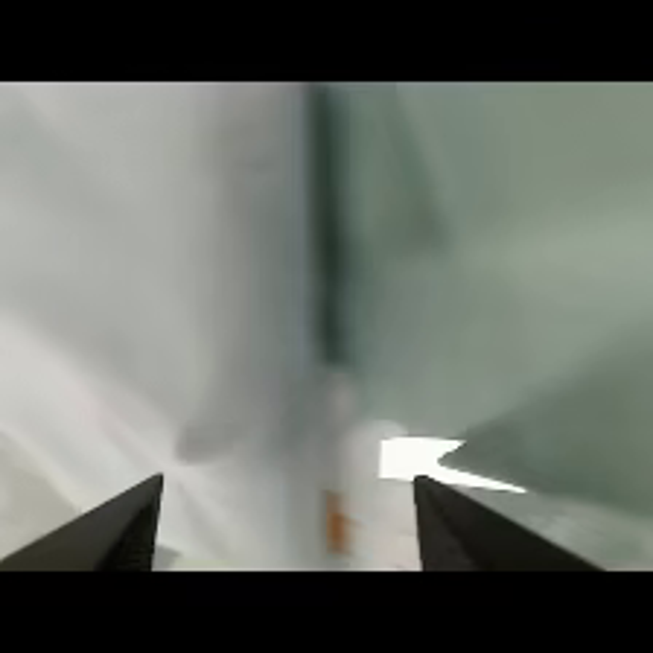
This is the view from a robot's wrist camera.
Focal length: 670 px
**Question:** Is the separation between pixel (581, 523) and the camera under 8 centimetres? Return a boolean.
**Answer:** false

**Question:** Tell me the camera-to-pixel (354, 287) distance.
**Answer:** 16.6 centimetres.

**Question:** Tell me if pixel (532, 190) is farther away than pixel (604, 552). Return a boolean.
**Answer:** false

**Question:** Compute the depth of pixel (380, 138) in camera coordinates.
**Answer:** Roughly 14.2 centimetres from the viewpoint.

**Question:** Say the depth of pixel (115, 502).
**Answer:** Close to 17.0 centimetres.

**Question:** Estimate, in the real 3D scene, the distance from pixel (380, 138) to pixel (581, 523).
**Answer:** roughly 9.8 centimetres

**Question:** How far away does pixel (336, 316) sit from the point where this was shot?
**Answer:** It's about 17.4 centimetres away.

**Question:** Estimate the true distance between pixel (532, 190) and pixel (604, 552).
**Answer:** 8.5 centimetres or so.

